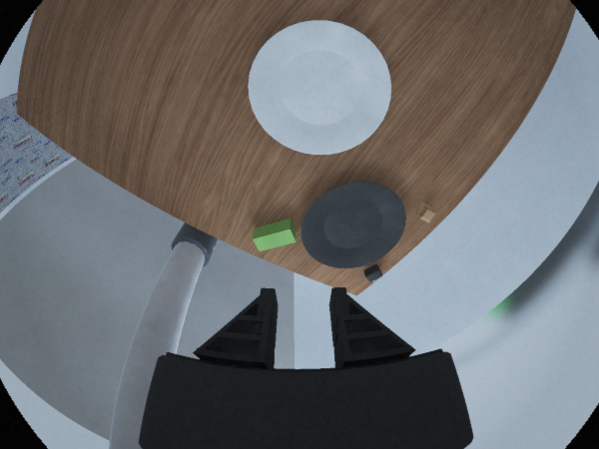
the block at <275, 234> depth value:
0.363 m.
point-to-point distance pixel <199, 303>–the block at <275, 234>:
0.443 m.
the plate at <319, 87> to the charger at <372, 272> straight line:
0.379 m.
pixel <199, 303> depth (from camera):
0.607 m.
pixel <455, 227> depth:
1.454 m.
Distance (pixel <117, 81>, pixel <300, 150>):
0.350 m.
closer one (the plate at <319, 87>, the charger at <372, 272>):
The plate.
